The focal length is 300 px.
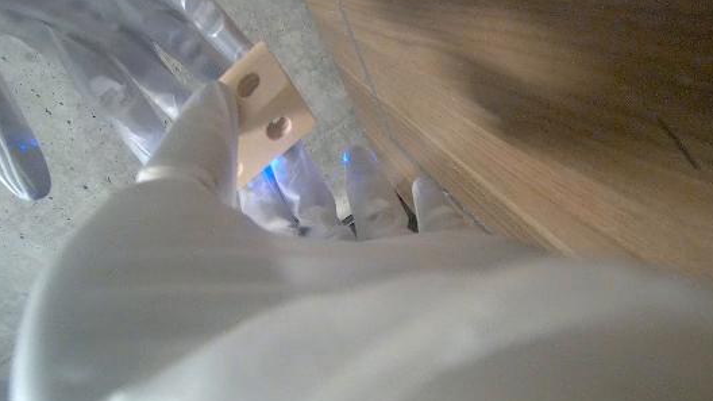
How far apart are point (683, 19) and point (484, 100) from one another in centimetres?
12.1

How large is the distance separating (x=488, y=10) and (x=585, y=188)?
0.103 m

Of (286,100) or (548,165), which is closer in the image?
(286,100)

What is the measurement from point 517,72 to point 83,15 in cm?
24.0

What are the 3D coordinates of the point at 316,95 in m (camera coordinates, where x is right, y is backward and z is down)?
(-0.094, -0.692, -0.220)

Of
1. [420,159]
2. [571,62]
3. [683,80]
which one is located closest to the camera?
[683,80]

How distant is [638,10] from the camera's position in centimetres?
11.3

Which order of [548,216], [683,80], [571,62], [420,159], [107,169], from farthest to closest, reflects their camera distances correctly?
[107,169] > [420,159] > [548,216] > [571,62] > [683,80]

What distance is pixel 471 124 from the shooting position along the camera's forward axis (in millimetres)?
255

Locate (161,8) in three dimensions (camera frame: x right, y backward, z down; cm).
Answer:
(-11.5, -17.1, -10.3)

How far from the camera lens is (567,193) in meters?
0.194

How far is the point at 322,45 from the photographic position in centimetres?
63.9

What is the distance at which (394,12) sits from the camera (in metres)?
0.272

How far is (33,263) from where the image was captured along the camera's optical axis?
0.620m

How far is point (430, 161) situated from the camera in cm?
40.5

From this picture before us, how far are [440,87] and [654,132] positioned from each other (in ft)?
0.525

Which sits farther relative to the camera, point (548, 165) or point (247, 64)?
point (548, 165)

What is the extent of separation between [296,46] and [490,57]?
0.522 meters

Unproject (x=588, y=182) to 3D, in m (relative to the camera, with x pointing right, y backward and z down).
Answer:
(0.122, -0.174, -0.008)

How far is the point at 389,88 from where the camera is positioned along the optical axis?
39.6 cm

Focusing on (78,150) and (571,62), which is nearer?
(571,62)

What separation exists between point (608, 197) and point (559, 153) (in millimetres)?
31

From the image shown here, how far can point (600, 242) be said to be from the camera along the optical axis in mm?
190
